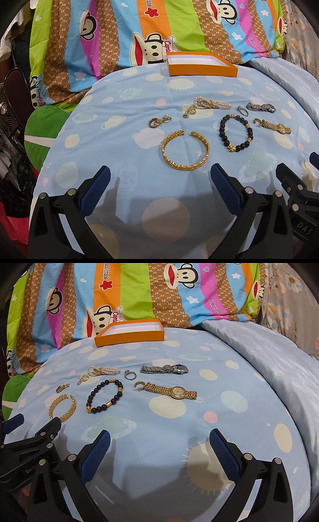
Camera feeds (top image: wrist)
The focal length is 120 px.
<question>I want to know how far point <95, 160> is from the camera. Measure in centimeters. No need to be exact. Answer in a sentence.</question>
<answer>Along the camera's viewing axis, point <95, 160> is 15 centimeters out.</answer>
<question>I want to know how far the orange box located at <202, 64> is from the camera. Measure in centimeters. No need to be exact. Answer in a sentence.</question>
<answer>Along the camera's viewing axis, the orange box located at <202, 64> is 28 centimeters out.</answer>
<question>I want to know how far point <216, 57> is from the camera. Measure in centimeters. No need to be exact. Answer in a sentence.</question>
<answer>Along the camera's viewing axis, point <216, 57> is 38 centimeters out.</answer>
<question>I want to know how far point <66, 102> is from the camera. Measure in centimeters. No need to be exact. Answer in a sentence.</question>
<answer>Along the camera's viewing axis, point <66, 102> is 42 centimeters out.</answer>
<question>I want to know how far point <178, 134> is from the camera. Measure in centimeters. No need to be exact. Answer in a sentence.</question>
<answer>Along the camera's viewing axis, point <178, 134> is 17 centimeters out.</answer>
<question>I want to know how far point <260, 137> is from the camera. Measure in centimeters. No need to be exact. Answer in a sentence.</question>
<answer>Along the camera's viewing axis, point <260, 137> is 14 centimeters out.</answer>
